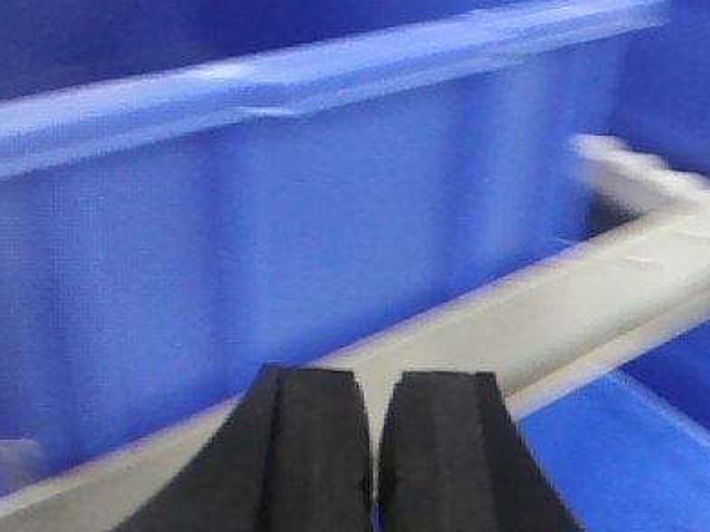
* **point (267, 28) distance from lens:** 694 mm
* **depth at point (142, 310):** 351 mm
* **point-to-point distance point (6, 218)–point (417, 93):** 179 mm
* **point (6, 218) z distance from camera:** 299 mm
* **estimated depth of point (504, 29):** 398 mm
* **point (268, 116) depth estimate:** 340 mm
